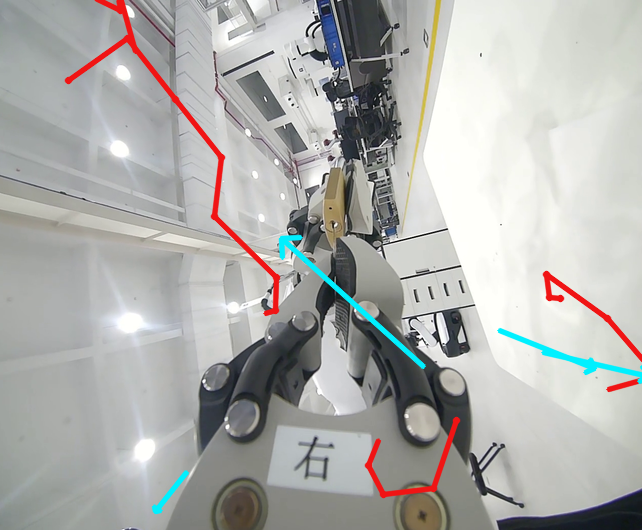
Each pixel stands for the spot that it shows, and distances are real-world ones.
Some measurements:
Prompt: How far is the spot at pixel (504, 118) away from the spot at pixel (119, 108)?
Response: About 5.27 m

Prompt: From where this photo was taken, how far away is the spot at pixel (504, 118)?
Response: About 0.29 m

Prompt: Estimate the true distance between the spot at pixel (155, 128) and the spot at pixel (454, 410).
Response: About 5.73 m

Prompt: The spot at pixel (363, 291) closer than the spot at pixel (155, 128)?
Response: Yes

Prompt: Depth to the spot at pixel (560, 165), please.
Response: About 0.23 m

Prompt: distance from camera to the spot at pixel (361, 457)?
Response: About 0.06 m

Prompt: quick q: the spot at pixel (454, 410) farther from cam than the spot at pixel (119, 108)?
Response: No

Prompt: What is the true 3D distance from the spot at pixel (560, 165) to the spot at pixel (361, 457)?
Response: About 0.33 m

